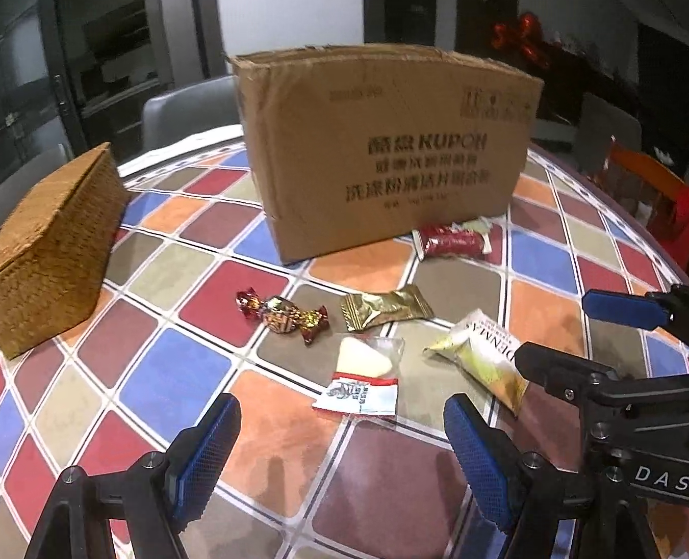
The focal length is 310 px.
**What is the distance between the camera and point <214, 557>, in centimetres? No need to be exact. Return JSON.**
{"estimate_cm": 10}

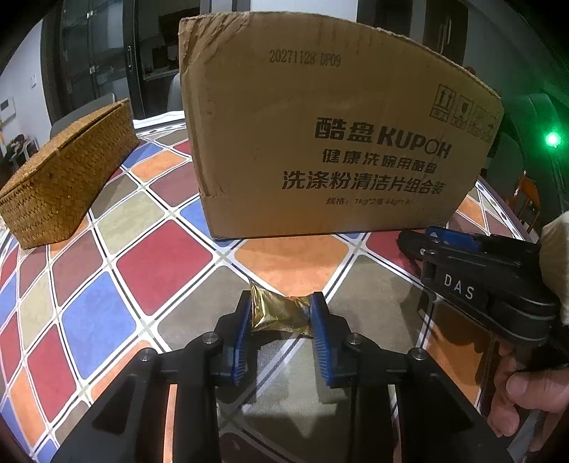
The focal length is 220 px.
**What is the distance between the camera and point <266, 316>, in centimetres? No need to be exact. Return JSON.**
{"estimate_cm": 11}

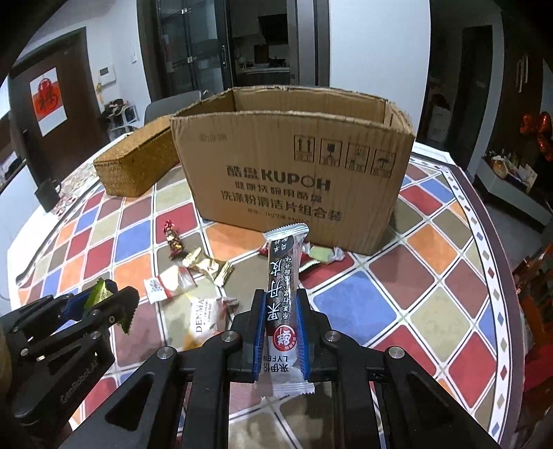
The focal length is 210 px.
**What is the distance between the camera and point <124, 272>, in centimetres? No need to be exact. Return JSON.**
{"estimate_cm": 23}

